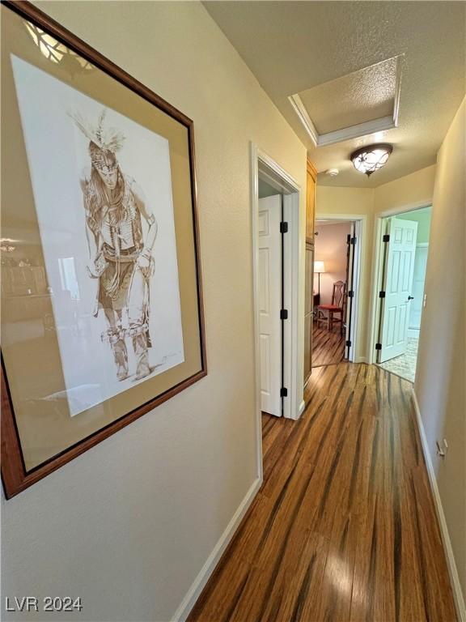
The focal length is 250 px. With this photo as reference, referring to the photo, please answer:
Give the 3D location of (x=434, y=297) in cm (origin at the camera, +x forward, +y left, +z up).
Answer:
(222, -176, 12)

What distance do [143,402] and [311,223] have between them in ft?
8.14

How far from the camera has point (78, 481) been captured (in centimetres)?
66

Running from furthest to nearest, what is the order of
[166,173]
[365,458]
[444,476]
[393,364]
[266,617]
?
[393,364] → [365,458] → [444,476] → [266,617] → [166,173]

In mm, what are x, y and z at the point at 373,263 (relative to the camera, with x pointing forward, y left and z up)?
(3566, -1974, 666)

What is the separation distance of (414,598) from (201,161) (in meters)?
2.15

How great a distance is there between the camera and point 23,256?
1.71 feet

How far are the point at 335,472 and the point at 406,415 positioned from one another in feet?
4.08

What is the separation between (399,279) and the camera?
3803 mm

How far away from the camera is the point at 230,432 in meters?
1.38

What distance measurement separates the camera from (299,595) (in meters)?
1.17

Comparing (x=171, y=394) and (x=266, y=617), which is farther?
(x=266, y=617)

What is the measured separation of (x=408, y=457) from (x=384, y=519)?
2.28ft

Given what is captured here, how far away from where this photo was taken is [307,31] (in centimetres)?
113

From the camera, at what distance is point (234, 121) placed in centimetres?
124

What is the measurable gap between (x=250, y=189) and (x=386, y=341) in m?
3.45

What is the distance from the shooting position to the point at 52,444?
0.59m

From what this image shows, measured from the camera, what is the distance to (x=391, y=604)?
113cm

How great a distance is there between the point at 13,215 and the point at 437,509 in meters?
2.42

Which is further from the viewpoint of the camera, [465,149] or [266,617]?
[465,149]

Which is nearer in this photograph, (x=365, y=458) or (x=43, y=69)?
(x=43, y=69)

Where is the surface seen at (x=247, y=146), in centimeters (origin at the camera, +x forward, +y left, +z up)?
(137, -8, 89)

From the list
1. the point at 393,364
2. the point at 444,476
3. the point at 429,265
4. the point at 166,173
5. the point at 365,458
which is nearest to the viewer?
the point at 166,173
